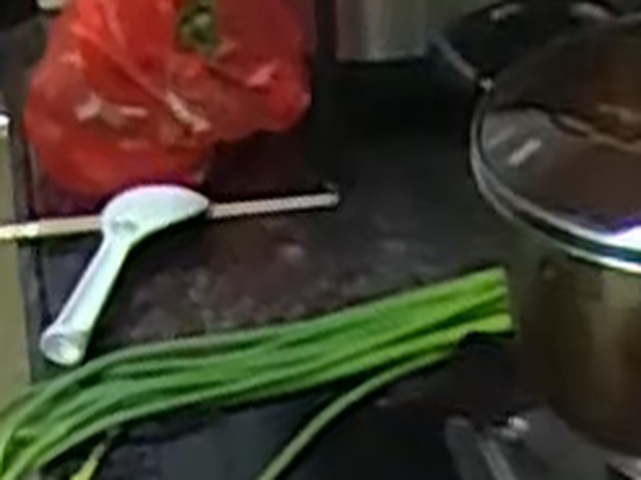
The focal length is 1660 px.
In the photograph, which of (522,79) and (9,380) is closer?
(522,79)

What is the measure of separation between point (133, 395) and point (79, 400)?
2.9cm

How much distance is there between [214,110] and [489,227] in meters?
0.201

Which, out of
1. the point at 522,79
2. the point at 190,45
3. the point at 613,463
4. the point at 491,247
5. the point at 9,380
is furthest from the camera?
the point at 9,380

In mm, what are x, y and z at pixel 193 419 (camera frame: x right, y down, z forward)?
(-66, 93, 858)

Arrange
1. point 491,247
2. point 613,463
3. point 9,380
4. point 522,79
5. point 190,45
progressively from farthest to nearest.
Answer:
1. point 9,380
2. point 190,45
3. point 491,247
4. point 522,79
5. point 613,463

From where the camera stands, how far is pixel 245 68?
105.5cm

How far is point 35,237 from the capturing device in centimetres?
101.3

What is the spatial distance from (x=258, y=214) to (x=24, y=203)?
17.5 centimetres

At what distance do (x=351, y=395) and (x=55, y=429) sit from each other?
161mm

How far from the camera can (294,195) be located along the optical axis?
101.9cm

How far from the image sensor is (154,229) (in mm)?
981

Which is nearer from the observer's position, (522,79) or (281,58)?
(522,79)

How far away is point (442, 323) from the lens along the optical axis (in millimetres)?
852

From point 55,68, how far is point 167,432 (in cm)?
30.7

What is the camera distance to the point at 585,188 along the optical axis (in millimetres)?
732

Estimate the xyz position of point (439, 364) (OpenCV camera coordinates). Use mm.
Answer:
(61, 64, 854)

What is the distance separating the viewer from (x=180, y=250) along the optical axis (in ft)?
3.266

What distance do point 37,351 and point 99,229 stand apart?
0.106 meters

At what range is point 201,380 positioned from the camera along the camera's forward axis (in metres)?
0.879

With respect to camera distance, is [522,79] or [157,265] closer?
[522,79]

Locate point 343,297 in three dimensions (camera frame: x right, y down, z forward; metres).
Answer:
(0.013, 0.032, 0.932)

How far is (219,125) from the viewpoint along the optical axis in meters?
1.013
